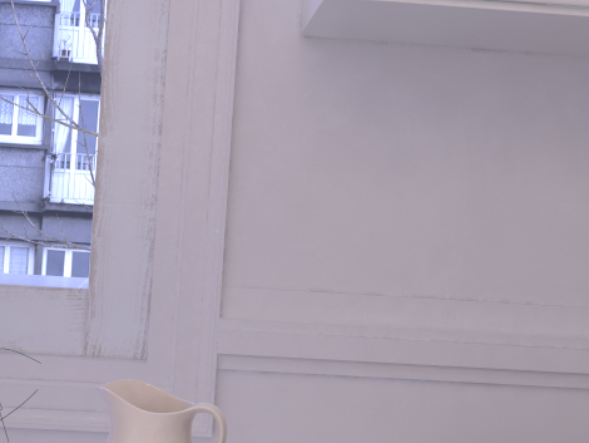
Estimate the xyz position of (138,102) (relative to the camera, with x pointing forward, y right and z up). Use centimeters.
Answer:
(180, -25, 19)

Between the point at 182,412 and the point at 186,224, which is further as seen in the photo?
the point at 186,224

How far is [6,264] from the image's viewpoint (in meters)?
5.05

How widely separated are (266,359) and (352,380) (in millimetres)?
146

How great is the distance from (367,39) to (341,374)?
54 centimetres

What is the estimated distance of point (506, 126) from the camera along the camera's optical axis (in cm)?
181

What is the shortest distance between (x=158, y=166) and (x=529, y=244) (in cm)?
62

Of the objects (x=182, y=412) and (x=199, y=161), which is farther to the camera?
(x=199, y=161)

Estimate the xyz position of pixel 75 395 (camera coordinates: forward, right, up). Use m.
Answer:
(1.77, -0.35, -0.27)

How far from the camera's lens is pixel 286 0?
1775 mm

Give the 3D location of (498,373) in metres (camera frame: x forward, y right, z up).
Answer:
(1.81, 0.33, -0.24)

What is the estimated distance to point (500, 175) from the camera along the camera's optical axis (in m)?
1.81

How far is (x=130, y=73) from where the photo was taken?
5.89ft

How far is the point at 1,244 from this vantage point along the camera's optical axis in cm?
505

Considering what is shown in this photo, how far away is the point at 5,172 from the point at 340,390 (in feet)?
11.6

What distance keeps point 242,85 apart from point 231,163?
13 centimetres

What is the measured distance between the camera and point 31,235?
16.6ft

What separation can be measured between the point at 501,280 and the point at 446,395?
21 cm

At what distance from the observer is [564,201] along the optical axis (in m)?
1.82

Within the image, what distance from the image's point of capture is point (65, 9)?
5025 mm
